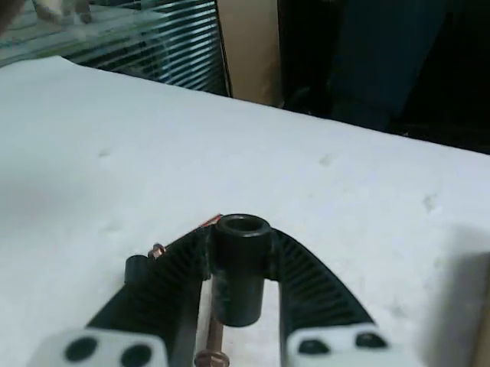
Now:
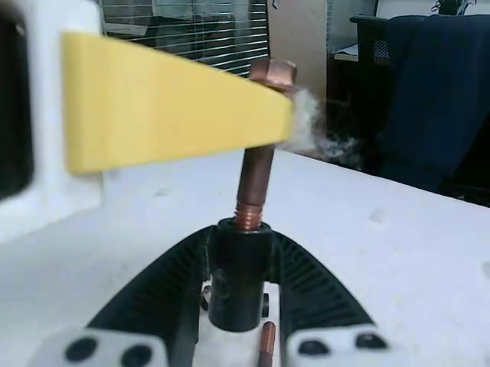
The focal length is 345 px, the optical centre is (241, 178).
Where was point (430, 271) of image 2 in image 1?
[376, 208]
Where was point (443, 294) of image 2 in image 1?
[387, 230]
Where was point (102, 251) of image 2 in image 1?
[41, 219]
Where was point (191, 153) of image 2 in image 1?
moved
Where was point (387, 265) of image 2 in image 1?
[335, 207]
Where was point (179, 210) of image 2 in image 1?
[124, 169]
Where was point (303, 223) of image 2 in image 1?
[254, 173]
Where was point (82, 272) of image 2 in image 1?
[20, 243]
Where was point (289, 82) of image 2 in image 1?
moved
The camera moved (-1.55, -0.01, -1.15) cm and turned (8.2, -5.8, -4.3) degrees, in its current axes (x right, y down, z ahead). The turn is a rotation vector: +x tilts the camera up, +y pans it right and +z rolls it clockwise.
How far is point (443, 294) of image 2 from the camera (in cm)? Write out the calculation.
Match in image 1: (387, 230)
Lens distortion: small
Without the rotation = (387, 230) rotated by (-8.2, 5.8, 4.3) degrees = (430, 299)
Disparity in x = 430 - 443 = -13 px
Pixels from centre = 430 - 241 = 189 px
Depth = (focal length × move right - pixels from centre × move ahead) / disparity = (345 × (-1.55) - 189 × (-1.15)) / (-13) = (-534.75 - (-217.35)) / (-13) = -317.4 / (-13) = 24.4 cm
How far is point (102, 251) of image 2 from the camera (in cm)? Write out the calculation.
Match in image 1: (41, 219)
Lens distortion: small
Without the rotation = (41, 219) rotated by (-8.2, 5.8, 4.3) degrees = (77, 253)
Disparity in x = 77 - 102 = -25 px
Pixels from centre = 77 - 241 = -164 px
Depth = (focal length × move right - pixels from centre × move ahead) / disparity = (345 × (-1.55) - (-164) × (-1.15)) / (-25) = (-534.75 - 188.6) / (-25) = -723.35 / (-25) = 28.9 cm
